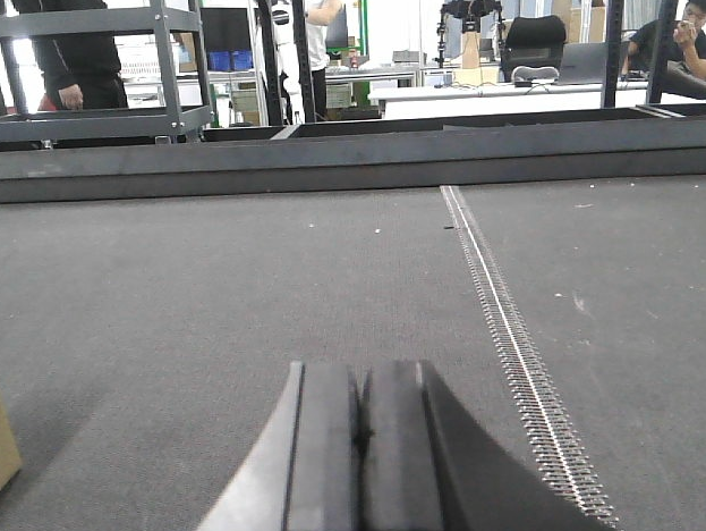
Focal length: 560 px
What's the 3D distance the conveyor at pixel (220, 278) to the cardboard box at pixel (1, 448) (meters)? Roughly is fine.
Approximately 0.29 m.

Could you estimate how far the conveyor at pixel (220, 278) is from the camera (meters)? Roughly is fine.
Approximately 0.59 m.

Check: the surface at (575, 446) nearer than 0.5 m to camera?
Yes.

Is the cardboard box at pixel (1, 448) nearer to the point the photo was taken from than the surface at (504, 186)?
Yes.

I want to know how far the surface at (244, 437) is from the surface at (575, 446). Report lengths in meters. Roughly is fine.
Approximately 0.20 m.

